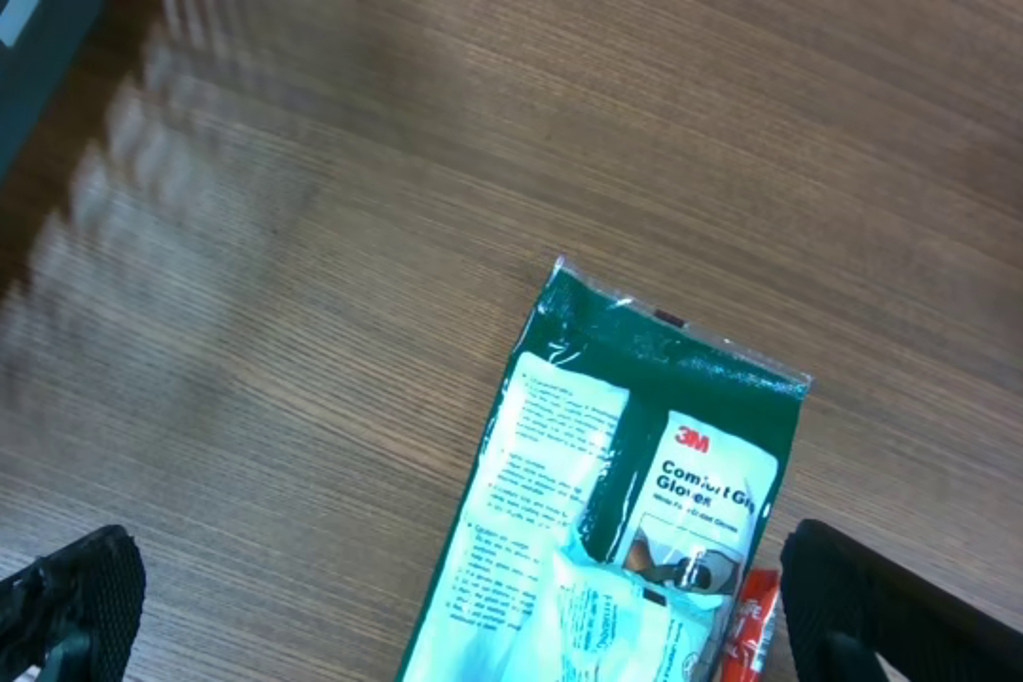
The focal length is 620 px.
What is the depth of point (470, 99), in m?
0.308
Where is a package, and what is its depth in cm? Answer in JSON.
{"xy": [645, 415], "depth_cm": 27.2}
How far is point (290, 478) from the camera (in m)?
0.269
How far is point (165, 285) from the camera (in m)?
0.278
